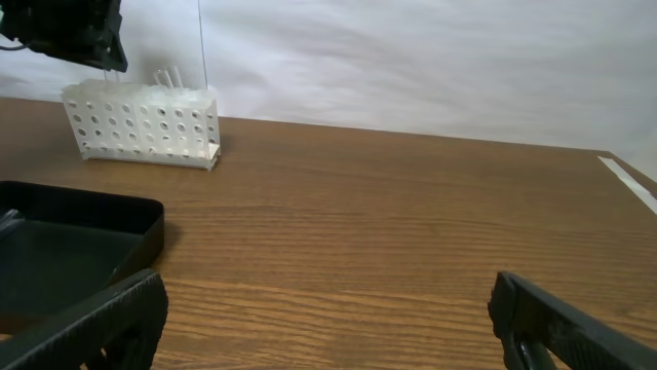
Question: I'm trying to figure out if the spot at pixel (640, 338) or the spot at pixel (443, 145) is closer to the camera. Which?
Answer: The spot at pixel (640, 338) is closest.

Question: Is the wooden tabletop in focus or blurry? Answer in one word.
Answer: Focused

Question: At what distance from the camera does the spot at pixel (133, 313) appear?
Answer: It's roughly 8.4 cm from the lens.

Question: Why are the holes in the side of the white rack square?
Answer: They're round, not square.

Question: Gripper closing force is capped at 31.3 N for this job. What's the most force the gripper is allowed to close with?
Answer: The gripper may close with at most 31.3 N.

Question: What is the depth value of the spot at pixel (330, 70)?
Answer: Roughly 57.4 cm from the viewpoint.

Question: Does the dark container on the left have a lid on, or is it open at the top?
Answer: It is open at the top, with no lid on it.

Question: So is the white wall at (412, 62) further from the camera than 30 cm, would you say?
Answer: Yes

